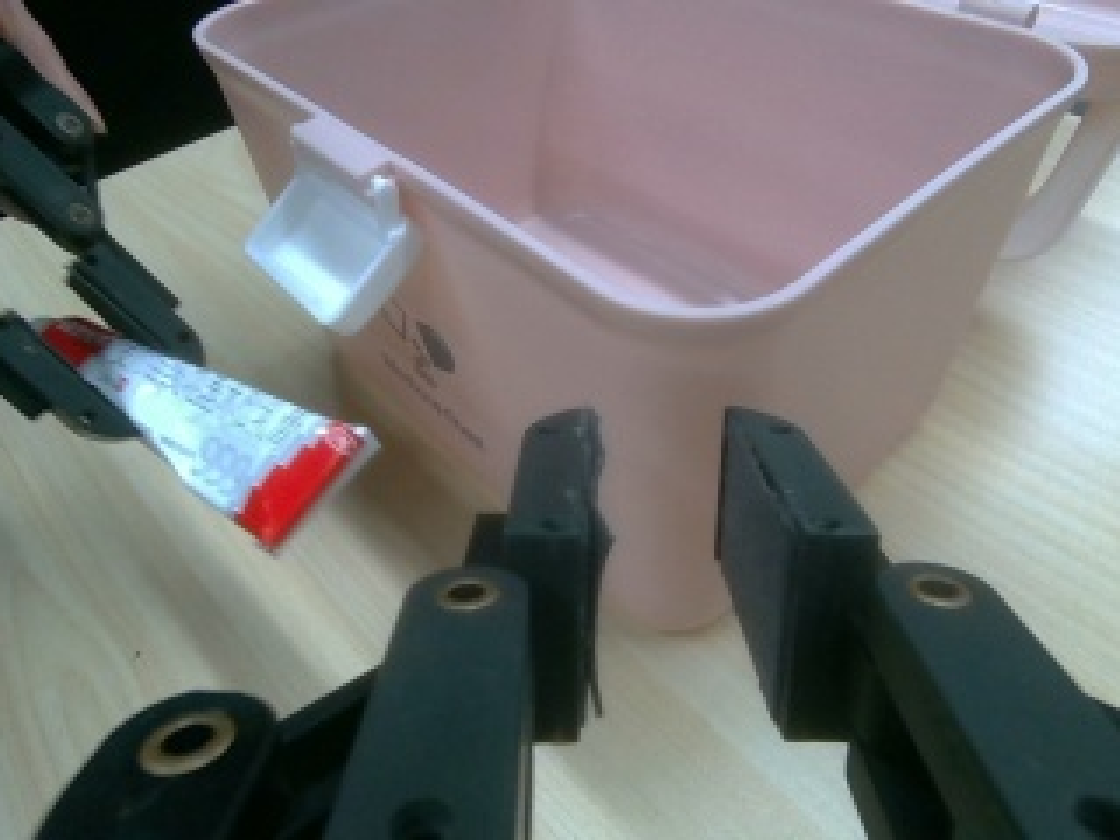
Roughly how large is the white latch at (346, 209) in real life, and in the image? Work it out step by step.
Physical size: about 4.1 cm
Endpoints: (300, 302), (377, 148)
Apparent size = sqrt((377 - 300)^2 + (302 - 148)^2) = 172 px
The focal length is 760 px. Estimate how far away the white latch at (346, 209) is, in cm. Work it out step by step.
Depth = focal length * physical size / apparent size = 760 * 4.1 / 172 = 18.1 cm
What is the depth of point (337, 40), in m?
0.266
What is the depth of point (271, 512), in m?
0.162
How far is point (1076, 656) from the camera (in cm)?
21.8
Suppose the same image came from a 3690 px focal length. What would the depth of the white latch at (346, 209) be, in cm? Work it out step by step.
Depth = focal length * physical size / apparent size = 3690 * 4.1 / 172 = 88.0 cm
